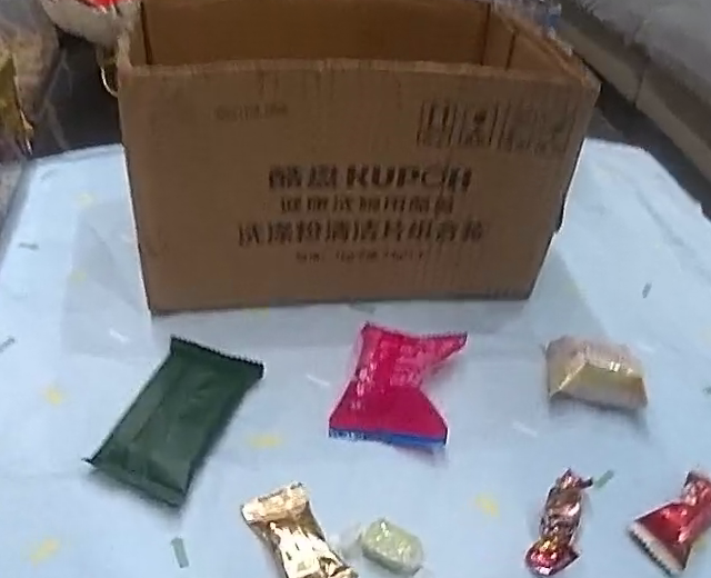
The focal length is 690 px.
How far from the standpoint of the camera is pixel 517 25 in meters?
0.410

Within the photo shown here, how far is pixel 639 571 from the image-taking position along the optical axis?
11.04 inches

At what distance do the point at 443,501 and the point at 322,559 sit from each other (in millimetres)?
68

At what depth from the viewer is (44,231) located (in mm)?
437

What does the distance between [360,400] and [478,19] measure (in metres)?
0.279

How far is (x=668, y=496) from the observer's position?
317 mm

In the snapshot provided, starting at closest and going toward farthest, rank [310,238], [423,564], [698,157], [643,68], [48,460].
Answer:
[423,564]
[48,460]
[310,238]
[698,157]
[643,68]

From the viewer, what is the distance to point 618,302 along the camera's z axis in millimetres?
434

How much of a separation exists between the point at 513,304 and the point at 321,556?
21.5 centimetres

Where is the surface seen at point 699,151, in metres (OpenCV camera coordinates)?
(0.678, -0.314, 1.238)

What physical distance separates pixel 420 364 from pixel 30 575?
8.04 inches

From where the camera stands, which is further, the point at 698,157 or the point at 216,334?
the point at 698,157

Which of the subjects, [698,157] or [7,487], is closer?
[7,487]

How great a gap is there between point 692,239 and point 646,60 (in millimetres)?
1041

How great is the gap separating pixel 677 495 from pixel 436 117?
0.223 meters

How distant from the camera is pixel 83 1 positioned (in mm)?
515

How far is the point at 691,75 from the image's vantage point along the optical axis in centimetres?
116.3

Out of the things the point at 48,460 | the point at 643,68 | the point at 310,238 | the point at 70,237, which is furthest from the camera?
the point at 643,68

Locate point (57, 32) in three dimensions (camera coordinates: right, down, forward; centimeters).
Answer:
(-33.1, -32.2, 71.5)

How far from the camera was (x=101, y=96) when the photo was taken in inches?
24.52

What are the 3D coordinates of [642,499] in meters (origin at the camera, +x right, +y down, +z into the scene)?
(0.147, 0.098, 0.313)

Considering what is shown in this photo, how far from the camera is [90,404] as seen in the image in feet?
1.068

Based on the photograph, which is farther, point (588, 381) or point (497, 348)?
point (497, 348)
